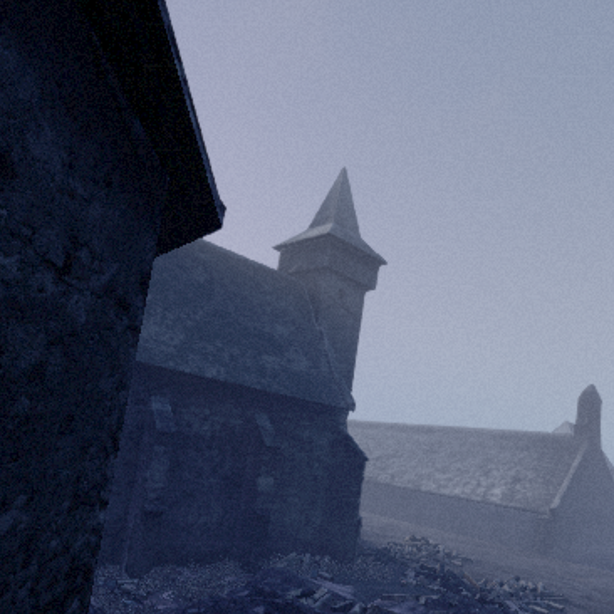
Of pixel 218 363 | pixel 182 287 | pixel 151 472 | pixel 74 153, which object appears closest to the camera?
pixel 74 153

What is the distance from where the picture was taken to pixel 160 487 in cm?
1684

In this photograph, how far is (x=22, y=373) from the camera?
3374 millimetres

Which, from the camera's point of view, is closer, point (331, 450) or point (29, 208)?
point (29, 208)

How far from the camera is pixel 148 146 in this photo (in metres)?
5.20

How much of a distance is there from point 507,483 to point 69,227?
139 feet

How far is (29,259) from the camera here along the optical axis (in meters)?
3.37

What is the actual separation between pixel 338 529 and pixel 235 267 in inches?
492

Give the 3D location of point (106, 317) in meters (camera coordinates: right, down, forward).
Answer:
(-1.68, 0.12, 4.58)

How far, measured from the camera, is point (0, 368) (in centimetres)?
314

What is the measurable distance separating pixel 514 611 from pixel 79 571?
54.1 feet

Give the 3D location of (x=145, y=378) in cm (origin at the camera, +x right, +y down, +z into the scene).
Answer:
(-547, 251, 1813)

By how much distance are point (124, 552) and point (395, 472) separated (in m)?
34.9

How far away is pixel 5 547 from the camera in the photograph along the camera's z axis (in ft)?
10.8

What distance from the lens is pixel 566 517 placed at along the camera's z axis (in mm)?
35871

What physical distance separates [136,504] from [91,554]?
525 inches

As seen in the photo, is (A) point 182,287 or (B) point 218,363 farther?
(A) point 182,287

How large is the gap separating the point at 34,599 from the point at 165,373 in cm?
1520

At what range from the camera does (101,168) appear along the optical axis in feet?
14.0

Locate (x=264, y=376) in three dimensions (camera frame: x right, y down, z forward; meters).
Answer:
(-1.70, 2.89, 21.25)

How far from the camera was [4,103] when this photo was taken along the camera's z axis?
3047 mm

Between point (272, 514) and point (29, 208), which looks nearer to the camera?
point (29, 208)

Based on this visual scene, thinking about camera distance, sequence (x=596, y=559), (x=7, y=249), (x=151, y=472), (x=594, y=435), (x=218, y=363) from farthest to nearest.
(x=594, y=435) → (x=596, y=559) → (x=218, y=363) → (x=151, y=472) → (x=7, y=249)
